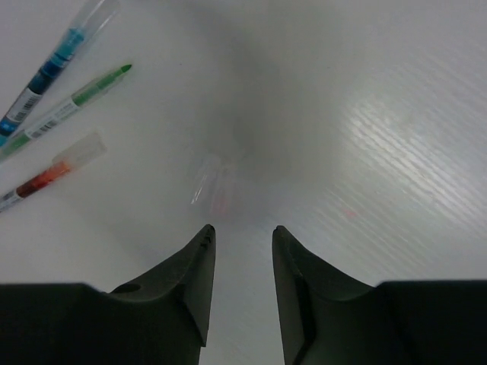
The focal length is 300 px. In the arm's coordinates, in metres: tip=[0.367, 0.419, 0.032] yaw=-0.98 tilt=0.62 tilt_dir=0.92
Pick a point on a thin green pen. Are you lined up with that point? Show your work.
Thin green pen: pixel (93, 90)
Spot straight below the gripper: (258, 204)
Offset right in the image ≈ -0.106 m
Offset up in the image ≈ 0.070 m
Image right, in the arm's axes = (cos(yaw), sin(yaw)) = (cos(-0.98), sin(-0.98)) = (0.557, -0.830)
Image up, in the arm's axes = (-sin(yaw), cos(yaw)) = (0.830, 0.557)
Move = offset right · image right + offset up · image up = -0.106 · (0.557, -0.830) + 0.070 · (0.830, 0.557) = (-0.001, 0.127) m
New position = tip + move = (0.367, 0.419) + (-0.001, 0.127) = (0.366, 0.546) m
Distance to move = √((-0.001)² + 0.127²) = 0.127 m
Lined up (within 0.02 m)? 0.127 ≥ 0.02, so no
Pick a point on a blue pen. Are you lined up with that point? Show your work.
Blue pen: pixel (95, 14)
Spot straight below the gripper: (258, 204)
Offset right in the image ≈ -0.098 m
Offset up in the image ≈ 0.113 m
Image right, in the arm's axes = (cos(yaw), sin(yaw)) = (cos(-0.98), sin(-0.98)) = (0.557, -0.830)
Image up, in the arm's axes = (-sin(yaw), cos(yaw)) = (0.830, 0.557)
Move = offset right · image right + offset up · image up = -0.098 · (0.557, -0.830) + 0.113 · (0.830, 0.557) = (0.039, 0.144) m
New position = tip + move = (0.367, 0.419) + (0.039, 0.144) = (0.406, 0.563) m
Distance to move = √(0.039² + 0.144²) = 0.149 m
Lined up (within 0.02 m)? 0.149 ≥ 0.02, so no
